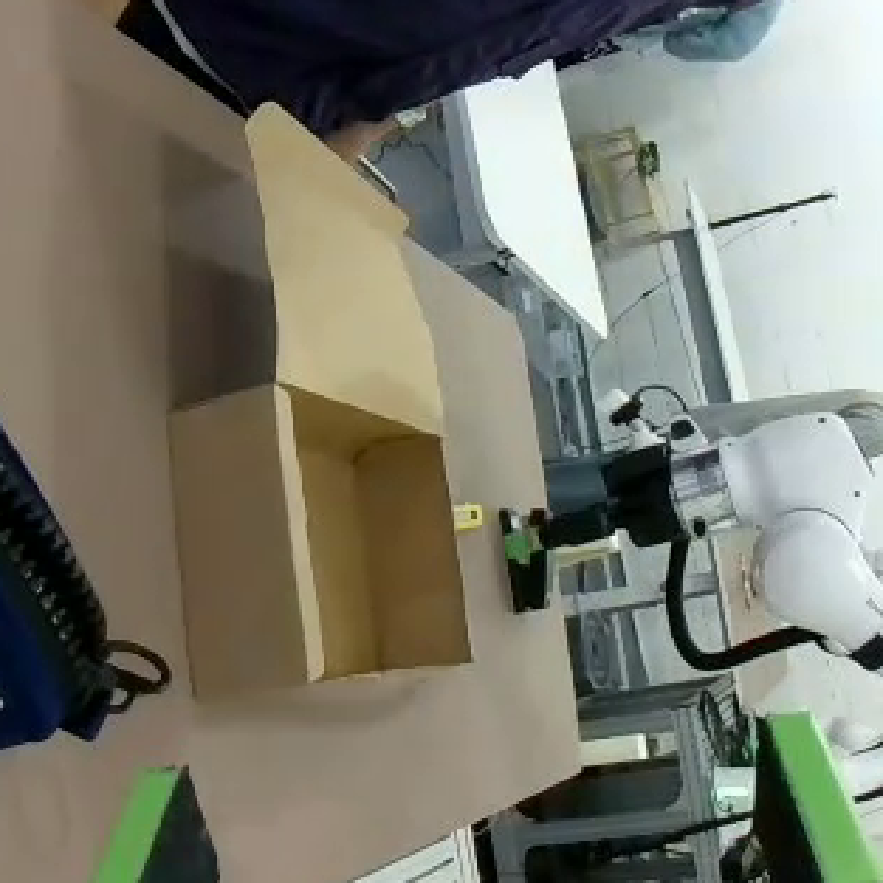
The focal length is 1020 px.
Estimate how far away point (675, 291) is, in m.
4.375
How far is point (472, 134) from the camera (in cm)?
131.8
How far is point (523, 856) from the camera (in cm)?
290.8
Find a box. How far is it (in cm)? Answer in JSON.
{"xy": [263, 464], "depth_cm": 59.4}
